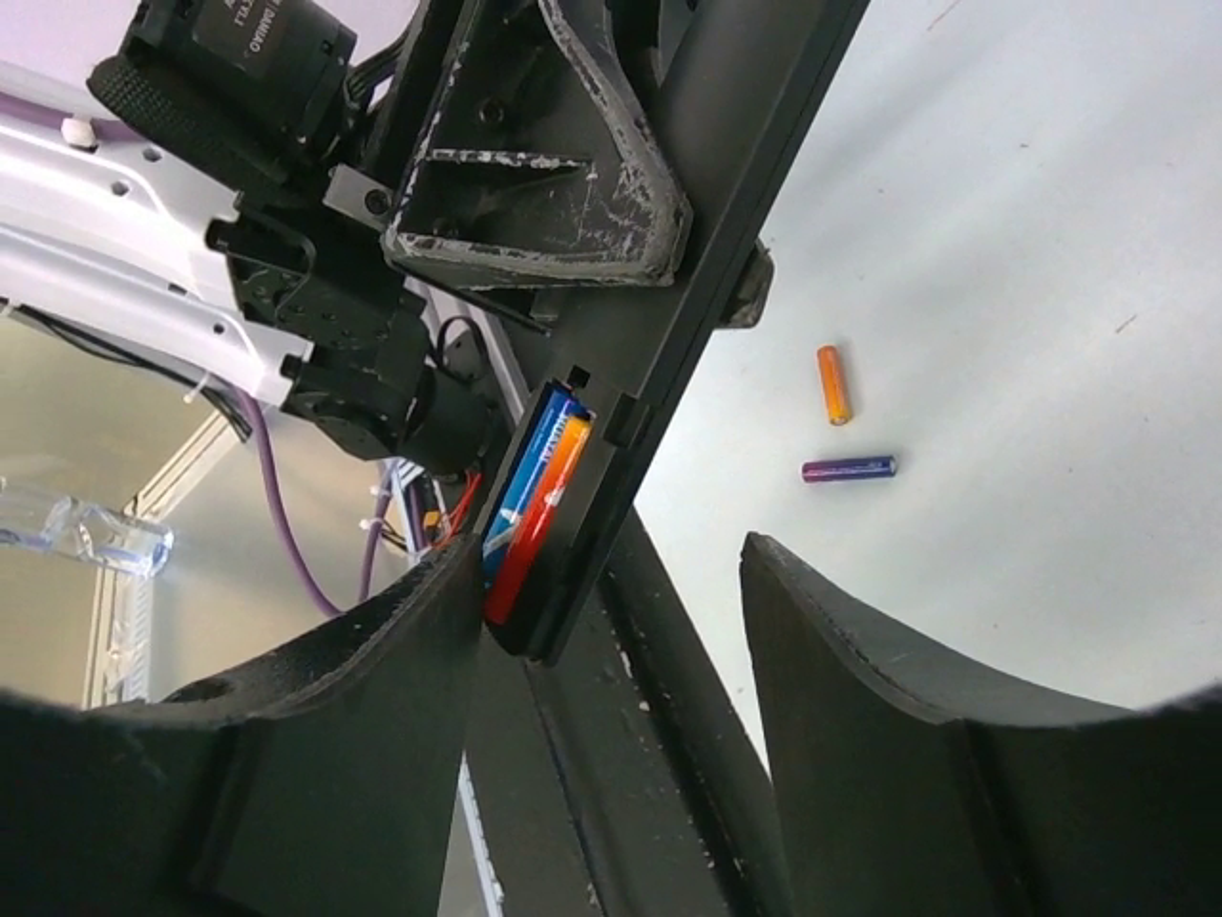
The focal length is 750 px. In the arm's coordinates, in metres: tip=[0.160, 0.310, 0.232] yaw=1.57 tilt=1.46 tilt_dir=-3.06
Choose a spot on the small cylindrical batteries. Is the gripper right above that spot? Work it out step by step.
Small cylindrical batteries: at (535, 493)
Spot straight below the gripper: (613, 547)
Error right in the picture: about -0.007 m
Error up in the picture: about 0.008 m
Picture right, in the arm's axes = (cos(yaw), sin(yaw)) = (cos(1.57), sin(1.57)) = (0.001, 1.000)
Picture up, in the arm's axes = (-sin(yaw), cos(yaw)) = (-1.000, 0.001)
Move = error right * picture right + error up * picture up = -0.007 * (0.001, 1.000) + 0.008 * (-1.000, 0.001) = (-0.008, -0.007) m
Target = tip + move = (0.160, 0.310) + (-0.008, -0.007) = (0.152, 0.303) m
Distance to move = sqrt((-0.008)^2 + (-0.007)^2) = 0.011 m
Lined up (within 0.02 m)? 0.011 < 0.02, so yes
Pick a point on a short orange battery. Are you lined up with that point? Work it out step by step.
Short orange battery: at (833, 386)
Spot straight below the gripper: (613, 547)
Error right in the picture: about -0.005 m (measured in the arm's xy plane; from this camera angle, the point appears right of the landing spot)
Error up in the picture: about 0.164 m
Picture right, in the arm's axes = (cos(yaw), sin(yaw)) = (cos(1.57), sin(1.57)) = (0.001, 1.000)
Picture up, in the arm's axes = (-sin(yaw), cos(yaw)) = (-1.000, 0.001)
Move = error right * picture right + error up * picture up = -0.005 * (0.001, 1.000) + 0.164 * (-1.000, 0.001) = (-0.164, -0.005) m
Target = tip + move = (0.160, 0.310) + (-0.164, -0.005) = (-0.004, 0.305) m
Distance to move = sqrt((-0.164)^2 + (-0.005)^2) = 0.164 m
Lined up (within 0.02 m)? 0.164 >= 0.02, so no
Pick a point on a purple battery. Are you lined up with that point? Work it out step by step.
Purple battery: at (850, 469)
Spot straight below the gripper: (613, 547)
Error right in the picture: about -0.005 m (measured in the arm's xy plane; from this camera angle, the point appears right of the landing spot)
Error up in the picture: about 0.117 m
Picture right, in the arm's axes = (cos(yaw), sin(yaw)) = (cos(1.57), sin(1.57)) = (0.001, 1.000)
Picture up, in the arm's axes = (-sin(yaw), cos(yaw)) = (-1.000, 0.001)
Move = error right * picture right + error up * picture up = -0.005 * (0.001, 1.000) + 0.117 * (-1.000, 0.001) = (-0.117, -0.005) m
Target = tip + move = (0.160, 0.310) + (-0.117, -0.005) = (0.043, 0.305) m
Distance to move = sqrt((-0.117)^2 + (-0.005)^2) = 0.117 m
Lined up (within 0.02 m)? 0.117 >= 0.02, so no
